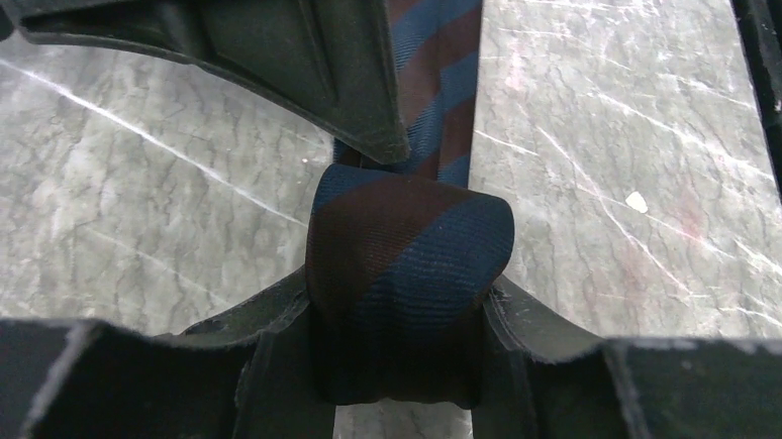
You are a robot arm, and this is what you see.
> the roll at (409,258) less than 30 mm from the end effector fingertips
no
